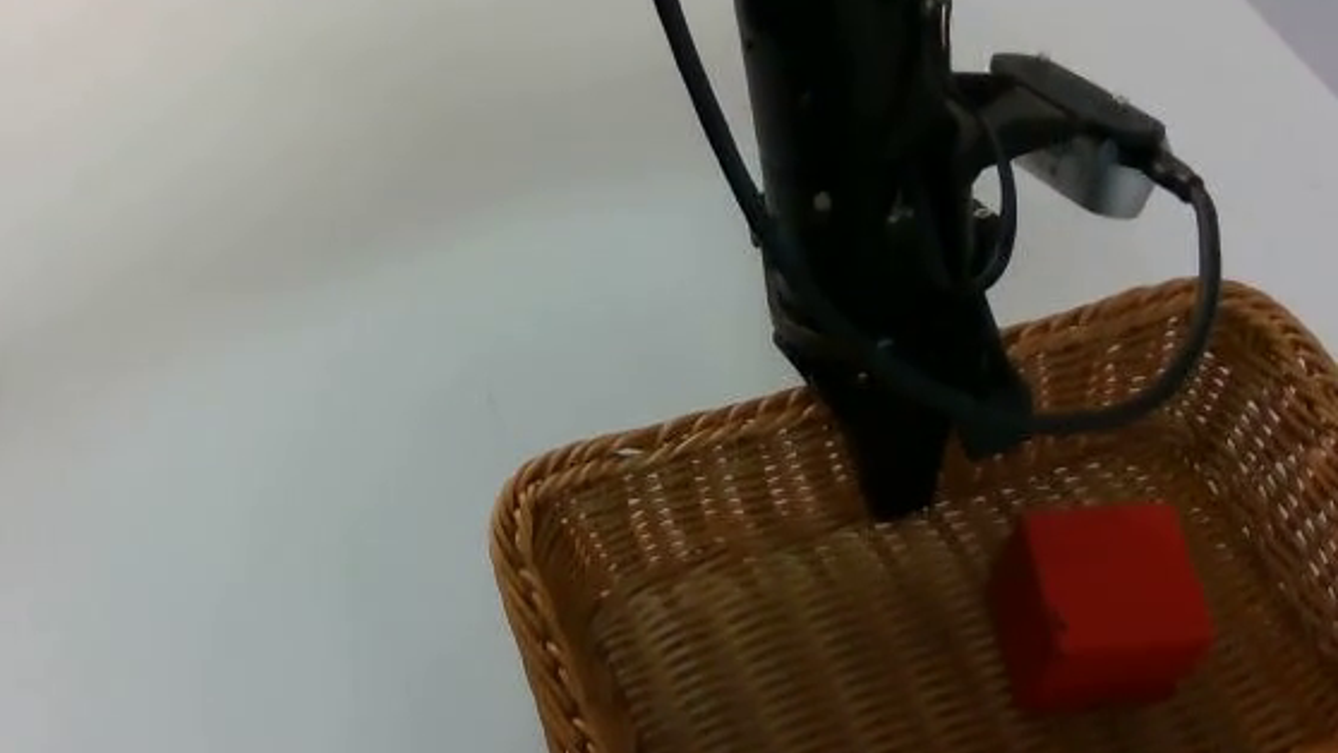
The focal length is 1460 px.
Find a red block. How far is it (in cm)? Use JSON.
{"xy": [1101, 615], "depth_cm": 45.7}
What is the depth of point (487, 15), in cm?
65.2
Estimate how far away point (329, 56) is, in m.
0.636
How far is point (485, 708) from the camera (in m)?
0.505
